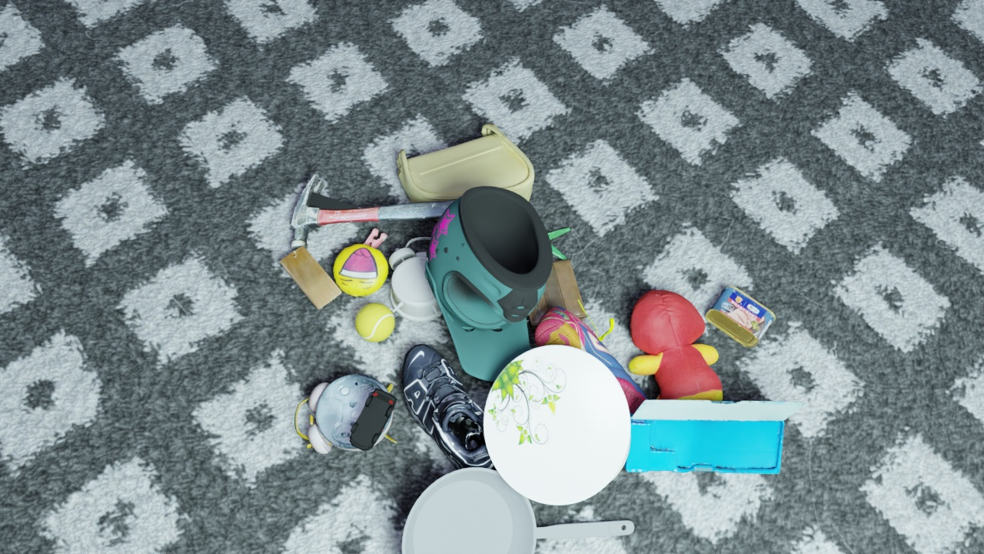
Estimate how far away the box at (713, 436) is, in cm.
108.2
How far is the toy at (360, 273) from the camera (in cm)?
121.9
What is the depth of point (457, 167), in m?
1.250
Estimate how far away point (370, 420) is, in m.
1.038
